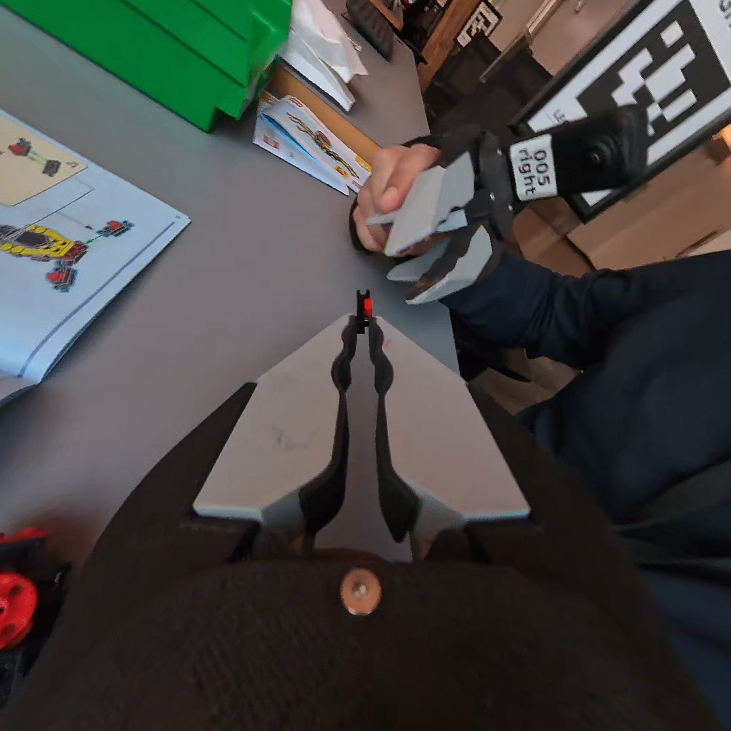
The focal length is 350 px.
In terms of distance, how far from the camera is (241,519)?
65 millimetres

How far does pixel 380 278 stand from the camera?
1.041 ft

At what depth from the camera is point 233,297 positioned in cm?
20.6

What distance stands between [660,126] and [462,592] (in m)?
0.80

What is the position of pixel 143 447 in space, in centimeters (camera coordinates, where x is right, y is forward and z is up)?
(-8.9, 14.0, -3.2)

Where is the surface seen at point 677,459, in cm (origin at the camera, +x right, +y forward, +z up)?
(21.9, 24.7, -6.5)

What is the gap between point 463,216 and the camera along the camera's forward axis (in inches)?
9.46

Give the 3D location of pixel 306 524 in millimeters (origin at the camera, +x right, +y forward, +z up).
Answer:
(-12, 73, -32)

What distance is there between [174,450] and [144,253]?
15.2cm

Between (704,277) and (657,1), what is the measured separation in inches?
17.84

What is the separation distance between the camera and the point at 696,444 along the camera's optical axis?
24.4 cm

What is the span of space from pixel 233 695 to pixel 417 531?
1.64 inches

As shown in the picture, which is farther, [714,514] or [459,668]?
[714,514]

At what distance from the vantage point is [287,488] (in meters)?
0.07

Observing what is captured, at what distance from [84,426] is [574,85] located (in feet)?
2.49

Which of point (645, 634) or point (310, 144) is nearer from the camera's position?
point (645, 634)

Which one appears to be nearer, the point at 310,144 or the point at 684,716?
the point at 684,716

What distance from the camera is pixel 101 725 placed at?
41mm

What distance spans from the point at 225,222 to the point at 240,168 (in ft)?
0.26

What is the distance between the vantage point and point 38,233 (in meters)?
0.15

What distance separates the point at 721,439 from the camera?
236mm

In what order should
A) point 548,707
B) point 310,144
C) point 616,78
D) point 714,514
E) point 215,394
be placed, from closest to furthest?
point 548,707 → point 215,394 → point 714,514 → point 310,144 → point 616,78

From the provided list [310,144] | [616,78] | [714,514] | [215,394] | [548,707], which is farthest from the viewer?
[616,78]
